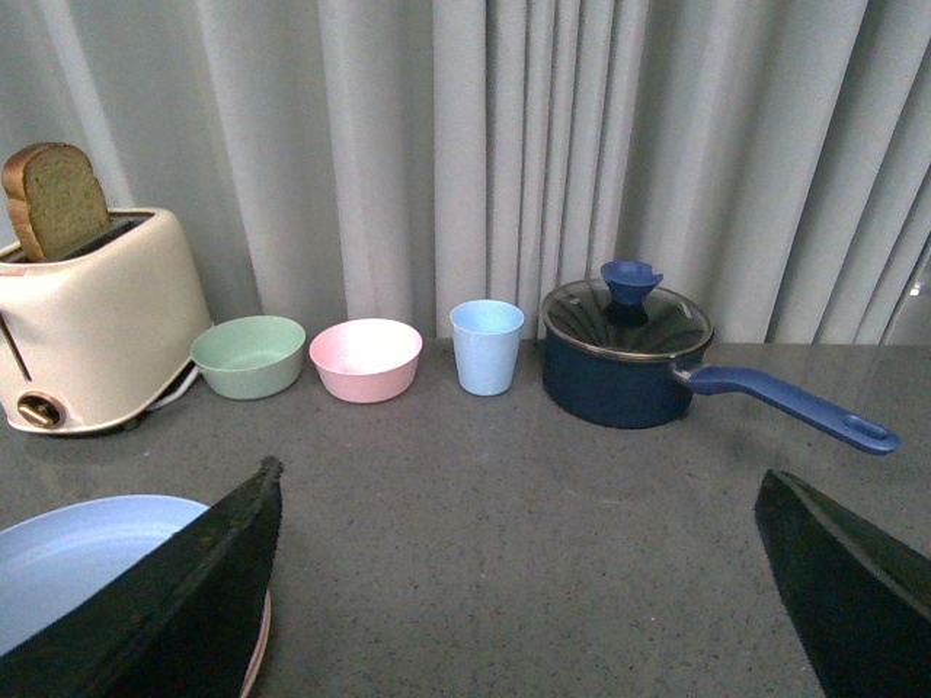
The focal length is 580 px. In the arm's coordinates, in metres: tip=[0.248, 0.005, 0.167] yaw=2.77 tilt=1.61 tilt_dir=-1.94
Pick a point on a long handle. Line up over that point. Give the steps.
Long handle: pixel (793, 406)
Where the gripper would land: below the picture
Error right in the picture ≈ 0.235 m
Error up in the picture ≈ 0.293 m
Picture right, in the arm's axes = (cos(yaw), sin(yaw)) = (cos(2.77), sin(2.77)) = (-0.932, 0.363)
Picture up, in the arm's axes = (-sin(yaw), cos(yaw)) = (-0.363, -0.932)
Move = error right * picture right + error up * picture up = 0.235 * (-0.932, 0.363) + 0.293 * (-0.363, -0.932) = (-0.325, -0.188) m
Target = tip + move = (0.248, 0.005) + (-0.325, -0.188) = (-0.077, -0.183) m
Length of the move = sqrt((-0.325)^2 + (-0.188)^2) = 0.375 m
Lined up before moving (within 0.02 m)? 0.375 >= 0.02, so no
